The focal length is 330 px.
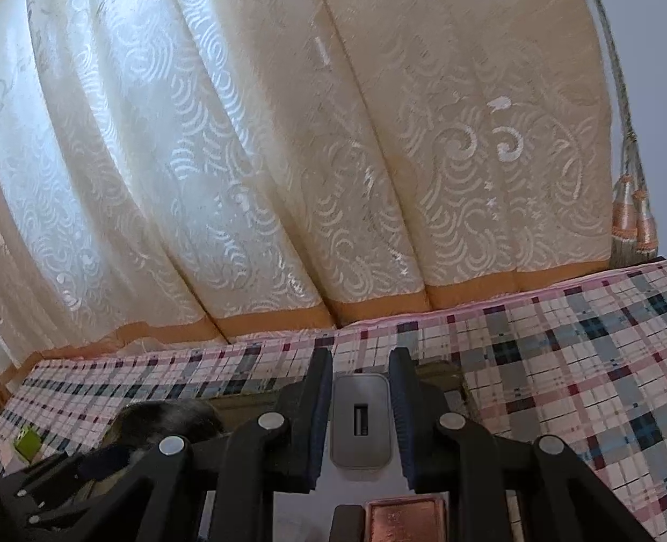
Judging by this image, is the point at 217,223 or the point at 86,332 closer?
the point at 217,223

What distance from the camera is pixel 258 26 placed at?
8.02 inches

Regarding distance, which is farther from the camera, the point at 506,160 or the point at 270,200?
the point at 270,200

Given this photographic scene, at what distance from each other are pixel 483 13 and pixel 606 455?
30.6 centimetres

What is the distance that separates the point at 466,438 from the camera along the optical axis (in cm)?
6.7

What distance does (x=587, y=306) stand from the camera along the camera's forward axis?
0.232 meters

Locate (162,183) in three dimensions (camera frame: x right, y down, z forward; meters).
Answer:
(-0.167, -0.084, 0.282)

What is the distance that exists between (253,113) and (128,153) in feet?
0.484

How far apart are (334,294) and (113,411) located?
1.047 ft

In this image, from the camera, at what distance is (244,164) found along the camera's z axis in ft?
0.871

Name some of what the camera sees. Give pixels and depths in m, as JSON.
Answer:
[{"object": "white charger", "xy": [360, 421], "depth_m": 0.113}]

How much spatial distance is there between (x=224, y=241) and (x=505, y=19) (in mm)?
308

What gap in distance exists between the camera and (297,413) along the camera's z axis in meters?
0.084

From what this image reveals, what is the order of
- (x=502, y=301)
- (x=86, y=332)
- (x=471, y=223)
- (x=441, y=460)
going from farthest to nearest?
(x=86, y=332), (x=502, y=301), (x=471, y=223), (x=441, y=460)

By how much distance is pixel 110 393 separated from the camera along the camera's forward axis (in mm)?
356

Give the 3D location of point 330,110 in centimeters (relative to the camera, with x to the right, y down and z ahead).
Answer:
(-0.4, -12.2, 23.1)

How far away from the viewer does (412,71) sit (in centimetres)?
19.9

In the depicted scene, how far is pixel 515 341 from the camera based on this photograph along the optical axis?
9.41 inches
